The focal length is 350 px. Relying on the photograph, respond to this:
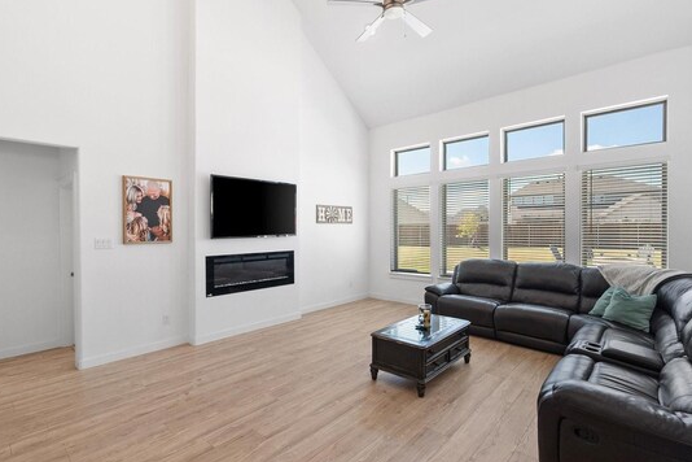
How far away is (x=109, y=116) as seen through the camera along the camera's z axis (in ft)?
13.0

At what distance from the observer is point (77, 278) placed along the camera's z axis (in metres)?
3.81

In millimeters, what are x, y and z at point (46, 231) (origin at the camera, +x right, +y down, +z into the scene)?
(-3695, 6, 4237)

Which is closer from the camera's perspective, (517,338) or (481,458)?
(481,458)

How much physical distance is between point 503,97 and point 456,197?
1812 mm

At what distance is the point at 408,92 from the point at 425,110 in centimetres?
50

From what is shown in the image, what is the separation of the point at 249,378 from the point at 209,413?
68 cm

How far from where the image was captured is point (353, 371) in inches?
146

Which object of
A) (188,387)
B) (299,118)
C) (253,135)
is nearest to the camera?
(188,387)

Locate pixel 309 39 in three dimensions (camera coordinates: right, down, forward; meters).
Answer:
(-0.67, -3.45, 6.29)

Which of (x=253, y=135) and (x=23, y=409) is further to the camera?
(x=253, y=135)

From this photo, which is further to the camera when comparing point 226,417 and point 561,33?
point 561,33

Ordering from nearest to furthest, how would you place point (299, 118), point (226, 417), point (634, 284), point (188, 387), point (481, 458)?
point (481, 458)
point (226, 417)
point (188, 387)
point (634, 284)
point (299, 118)

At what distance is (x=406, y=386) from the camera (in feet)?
11.1

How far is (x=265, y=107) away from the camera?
17.5 feet

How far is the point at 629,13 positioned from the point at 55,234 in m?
7.49

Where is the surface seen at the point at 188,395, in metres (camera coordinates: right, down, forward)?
(-1.43, 1.48, 3.19)

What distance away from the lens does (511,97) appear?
19.0 ft

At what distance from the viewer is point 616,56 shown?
4.80m

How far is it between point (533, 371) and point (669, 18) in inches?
172

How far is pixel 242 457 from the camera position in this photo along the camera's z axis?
235 cm

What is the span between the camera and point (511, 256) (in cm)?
598

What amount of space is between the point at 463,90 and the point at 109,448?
644cm
